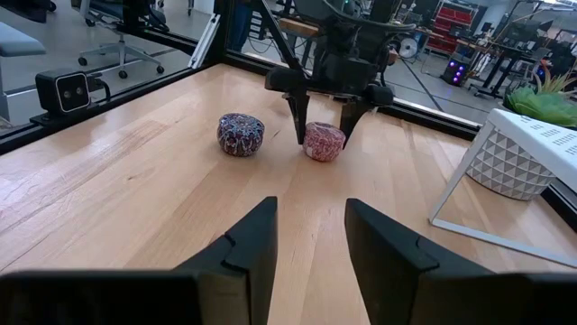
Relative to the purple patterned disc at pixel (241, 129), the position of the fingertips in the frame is lower.
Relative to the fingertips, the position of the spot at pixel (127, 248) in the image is lower.
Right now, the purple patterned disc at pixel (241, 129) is 27.7 cm from the gripper tips.
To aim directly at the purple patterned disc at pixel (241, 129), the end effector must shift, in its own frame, down.
